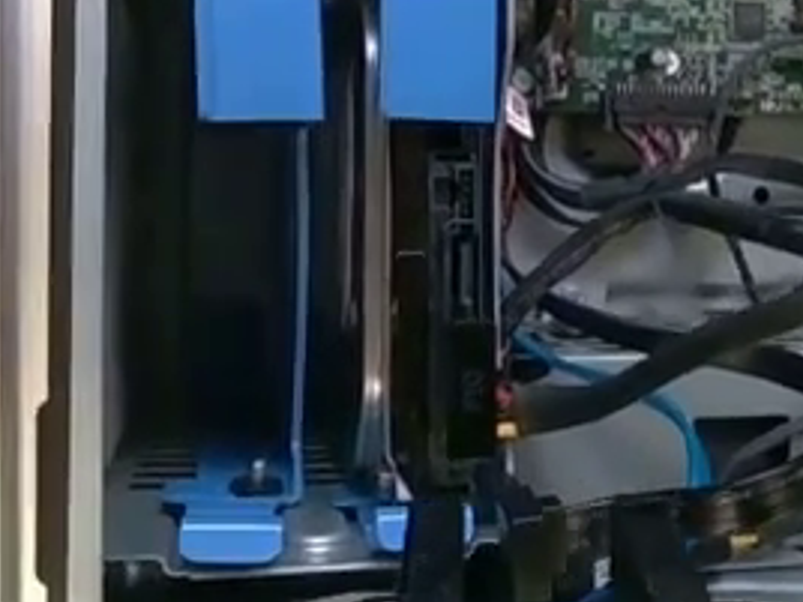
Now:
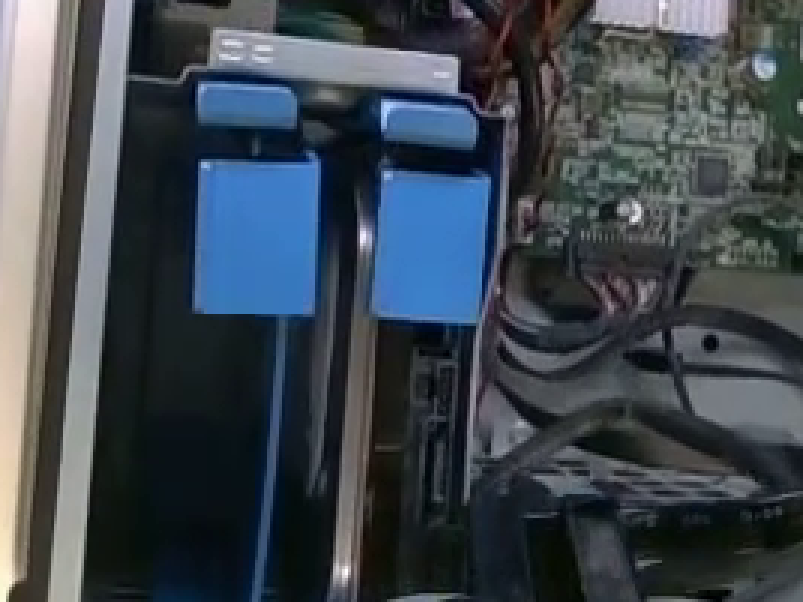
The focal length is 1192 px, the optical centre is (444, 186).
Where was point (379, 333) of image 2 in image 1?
[392, 137]
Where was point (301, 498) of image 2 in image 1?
[333, 334]
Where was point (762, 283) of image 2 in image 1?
out of view
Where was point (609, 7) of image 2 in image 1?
out of view
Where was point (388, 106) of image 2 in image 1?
out of view
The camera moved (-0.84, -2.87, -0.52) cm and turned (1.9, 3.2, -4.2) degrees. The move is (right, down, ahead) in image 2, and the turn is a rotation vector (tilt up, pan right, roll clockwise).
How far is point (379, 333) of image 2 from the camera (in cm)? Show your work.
Match in image 1: (392, 137)
Lens distortion: small
With the camera's turn undone = (392, 137) rotated by (-1.9, -3.2, 4.2) degrees = (327, 170)
Parallax in y = 170 - 333 = -163 px
Pixels from centre = 170 - 186 = -16 px
Depth = (focal length * move down - pixels from centre * move ahead) / parallax = (1192 * (-2.87) - (-16) * (-0.52)) / (-163) = (-3421.04 - 8.32) / (-163) = -3429.36 / (-163) = 21.0 cm
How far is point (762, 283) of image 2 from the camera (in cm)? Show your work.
Match in image 1: out of view, so can't triangulate
Depth: about 38.4 cm
